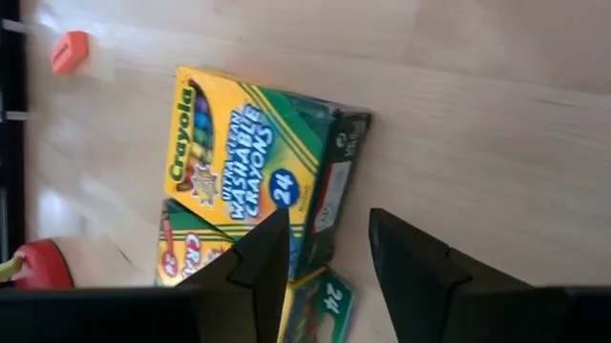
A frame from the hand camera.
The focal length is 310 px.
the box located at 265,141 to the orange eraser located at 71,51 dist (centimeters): 26.1
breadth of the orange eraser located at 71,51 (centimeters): 2.4
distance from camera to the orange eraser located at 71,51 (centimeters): 27.5
